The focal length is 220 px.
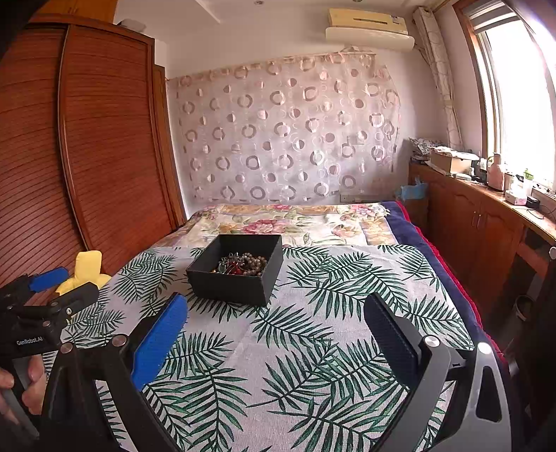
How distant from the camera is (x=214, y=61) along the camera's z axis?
5.682 feet

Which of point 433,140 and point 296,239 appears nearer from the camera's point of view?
point 296,239

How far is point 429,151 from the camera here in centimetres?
149.5

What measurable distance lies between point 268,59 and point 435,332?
7.661ft

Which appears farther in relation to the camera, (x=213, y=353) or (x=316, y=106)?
(x=316, y=106)

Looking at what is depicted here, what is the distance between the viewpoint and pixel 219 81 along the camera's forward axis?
5.933 feet

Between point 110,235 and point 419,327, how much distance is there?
3.954 ft

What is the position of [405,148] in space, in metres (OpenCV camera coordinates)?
(1.283, -0.792, 1.820)

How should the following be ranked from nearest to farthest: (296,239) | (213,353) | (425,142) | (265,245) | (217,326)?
(213,353)
(217,326)
(265,245)
(296,239)
(425,142)

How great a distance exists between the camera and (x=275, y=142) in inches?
79.45

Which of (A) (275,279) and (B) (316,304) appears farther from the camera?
(A) (275,279)

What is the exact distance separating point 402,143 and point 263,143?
140.4 cm

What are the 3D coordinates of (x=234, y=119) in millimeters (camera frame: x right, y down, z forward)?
(-432, -1065, 1965)

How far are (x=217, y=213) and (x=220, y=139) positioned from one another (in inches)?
39.95

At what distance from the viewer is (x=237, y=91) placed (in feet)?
6.04

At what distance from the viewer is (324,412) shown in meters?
0.15

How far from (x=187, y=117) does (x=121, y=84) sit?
1257mm

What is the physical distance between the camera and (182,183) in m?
2.30

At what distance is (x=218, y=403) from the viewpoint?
0.548 ft

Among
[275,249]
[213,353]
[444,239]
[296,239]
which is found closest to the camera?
[213,353]

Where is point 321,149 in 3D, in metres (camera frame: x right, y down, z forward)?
(0.421, -0.740, 1.985)

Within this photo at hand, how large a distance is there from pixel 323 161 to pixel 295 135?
14.79 inches

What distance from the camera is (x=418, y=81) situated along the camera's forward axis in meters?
1.50
